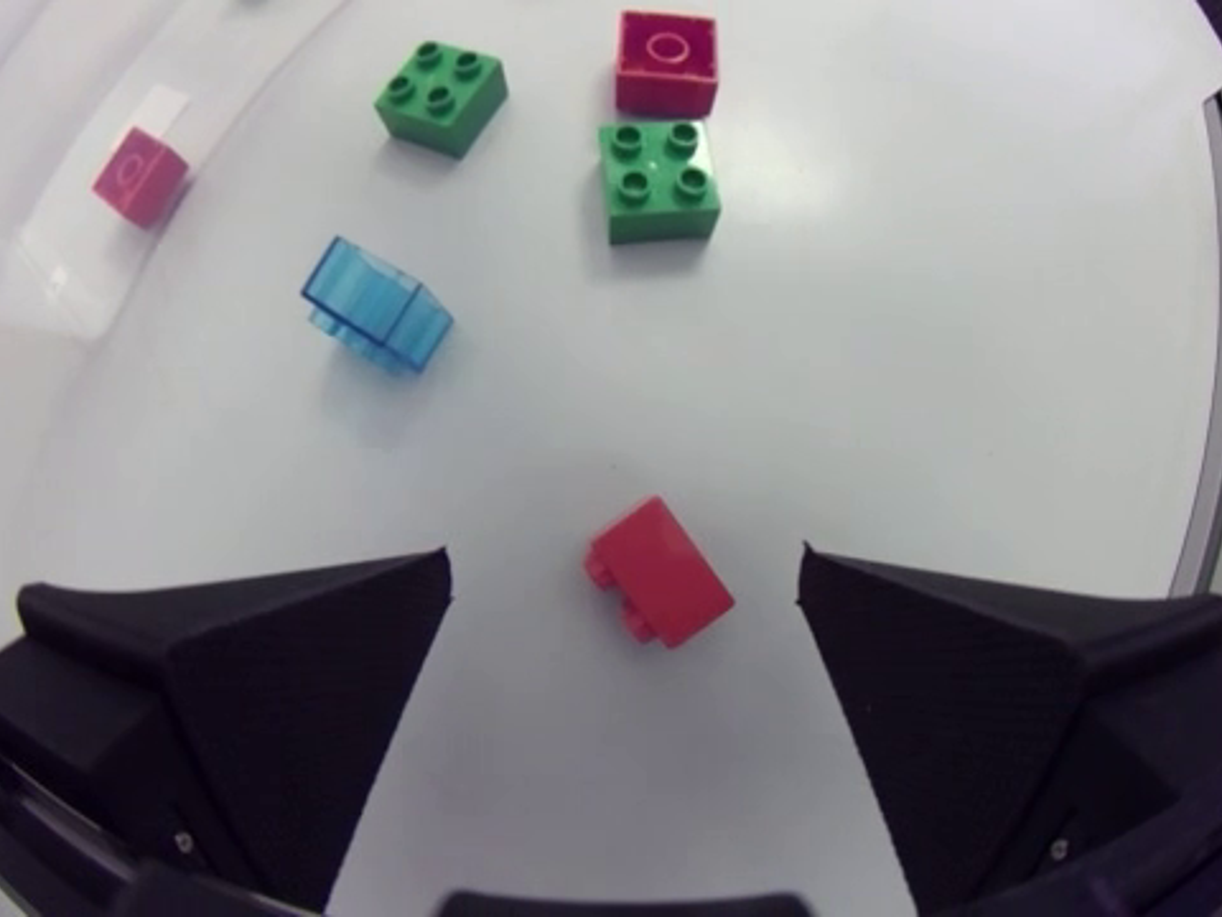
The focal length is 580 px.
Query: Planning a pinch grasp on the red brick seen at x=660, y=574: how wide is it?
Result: 2.2 centimeters.
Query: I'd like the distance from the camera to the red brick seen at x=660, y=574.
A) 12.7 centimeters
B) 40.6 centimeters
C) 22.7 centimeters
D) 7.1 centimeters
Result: A
